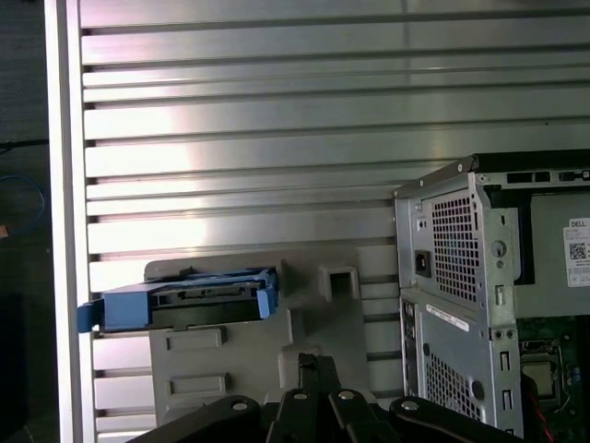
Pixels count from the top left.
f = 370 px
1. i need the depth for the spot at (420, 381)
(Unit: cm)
approximately 31.8 cm
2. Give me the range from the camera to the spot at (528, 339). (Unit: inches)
approximately 14.2 in
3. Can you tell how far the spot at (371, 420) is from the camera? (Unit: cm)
approximately 9.5 cm
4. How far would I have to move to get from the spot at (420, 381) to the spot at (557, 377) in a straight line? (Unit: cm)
approximately 15.7 cm
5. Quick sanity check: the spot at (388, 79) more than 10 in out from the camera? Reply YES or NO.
YES
